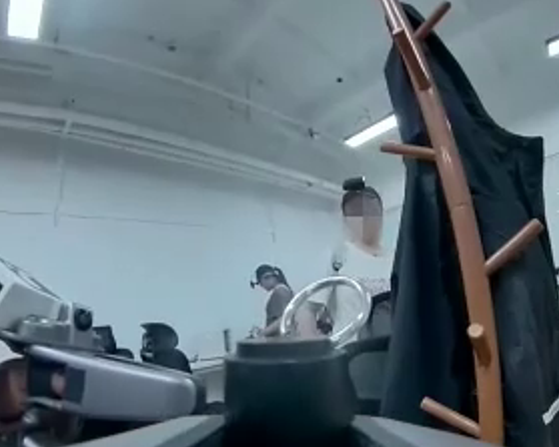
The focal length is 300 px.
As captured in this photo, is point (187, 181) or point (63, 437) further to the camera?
point (187, 181)

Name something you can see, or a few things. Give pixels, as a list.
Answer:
- metal ring [325, 301]

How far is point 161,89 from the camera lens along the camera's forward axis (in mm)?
3088

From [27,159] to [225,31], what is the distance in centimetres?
223.0

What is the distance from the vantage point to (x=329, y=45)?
10.329ft

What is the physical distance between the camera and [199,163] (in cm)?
330.9

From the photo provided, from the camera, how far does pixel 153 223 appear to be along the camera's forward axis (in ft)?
9.791

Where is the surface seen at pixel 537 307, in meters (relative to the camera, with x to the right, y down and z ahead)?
(0.339, 0.099, 0.308)

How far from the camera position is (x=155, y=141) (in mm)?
2871

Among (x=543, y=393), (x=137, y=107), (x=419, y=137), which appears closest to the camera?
(x=543, y=393)

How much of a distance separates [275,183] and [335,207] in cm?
134.4

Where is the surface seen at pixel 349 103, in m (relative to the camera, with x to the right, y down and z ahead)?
(0.915, -1.628, 3.950)

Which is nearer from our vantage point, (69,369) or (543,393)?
(69,369)

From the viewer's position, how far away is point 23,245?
85.36 inches

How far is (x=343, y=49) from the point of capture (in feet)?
10.504

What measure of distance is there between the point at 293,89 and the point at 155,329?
10.584 ft

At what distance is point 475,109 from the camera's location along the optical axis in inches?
16.91

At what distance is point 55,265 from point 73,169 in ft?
3.073
